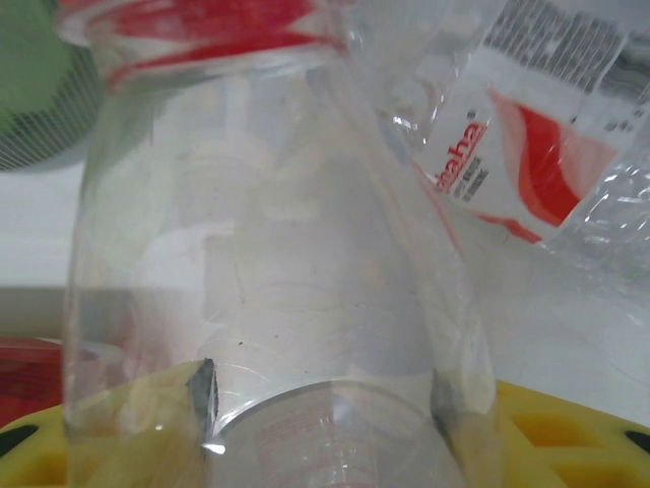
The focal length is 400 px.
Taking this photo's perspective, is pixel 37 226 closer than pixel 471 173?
No

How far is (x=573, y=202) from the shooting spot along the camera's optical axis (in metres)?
0.11

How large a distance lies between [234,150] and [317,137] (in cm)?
6.5

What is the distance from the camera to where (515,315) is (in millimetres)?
162

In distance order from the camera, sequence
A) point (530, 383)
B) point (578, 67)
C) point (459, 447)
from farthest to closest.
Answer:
point (530, 383)
point (578, 67)
point (459, 447)

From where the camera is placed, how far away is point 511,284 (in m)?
0.16

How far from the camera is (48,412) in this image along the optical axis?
0.07 meters

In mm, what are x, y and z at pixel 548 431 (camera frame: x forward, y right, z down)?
(71, 40, 34)

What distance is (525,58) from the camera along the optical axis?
0.10m

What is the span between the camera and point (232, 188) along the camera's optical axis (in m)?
0.29

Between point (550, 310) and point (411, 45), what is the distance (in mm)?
115

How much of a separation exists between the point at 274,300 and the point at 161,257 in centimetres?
9.1

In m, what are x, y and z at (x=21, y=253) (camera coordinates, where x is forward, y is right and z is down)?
(0.224, -0.170, 0.005)

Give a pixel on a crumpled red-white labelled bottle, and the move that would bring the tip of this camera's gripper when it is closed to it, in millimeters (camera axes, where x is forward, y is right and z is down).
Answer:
(528, 142), offset (13, 54, -61)

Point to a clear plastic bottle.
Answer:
(274, 254)

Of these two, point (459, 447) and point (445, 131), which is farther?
point (445, 131)

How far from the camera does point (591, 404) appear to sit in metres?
0.15

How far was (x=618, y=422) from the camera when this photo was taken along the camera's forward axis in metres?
0.07
